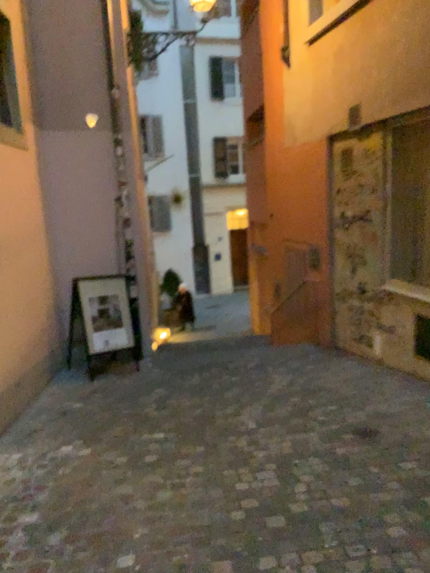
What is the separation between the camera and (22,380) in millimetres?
4395

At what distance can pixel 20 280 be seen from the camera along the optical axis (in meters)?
4.52

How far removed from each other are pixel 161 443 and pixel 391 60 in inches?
148

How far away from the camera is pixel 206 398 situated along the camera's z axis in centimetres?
435

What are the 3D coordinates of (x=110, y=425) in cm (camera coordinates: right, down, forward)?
(-82, 114, 376)

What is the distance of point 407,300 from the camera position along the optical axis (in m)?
4.46

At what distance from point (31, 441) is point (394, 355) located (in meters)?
3.31

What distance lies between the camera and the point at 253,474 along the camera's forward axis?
2.83 meters

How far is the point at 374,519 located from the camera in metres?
2.27

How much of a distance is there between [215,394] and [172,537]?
2.19 meters

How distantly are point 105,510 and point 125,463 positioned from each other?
54 centimetres

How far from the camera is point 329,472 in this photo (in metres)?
2.77

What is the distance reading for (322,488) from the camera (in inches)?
103

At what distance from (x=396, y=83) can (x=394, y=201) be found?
3.76 feet

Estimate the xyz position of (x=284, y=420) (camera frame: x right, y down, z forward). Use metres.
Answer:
(0.54, 1.07, 3.65)

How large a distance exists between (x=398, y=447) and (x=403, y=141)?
114 inches

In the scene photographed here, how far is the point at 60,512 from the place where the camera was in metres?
2.54

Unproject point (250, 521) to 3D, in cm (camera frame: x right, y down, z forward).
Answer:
(18, 120, 237)
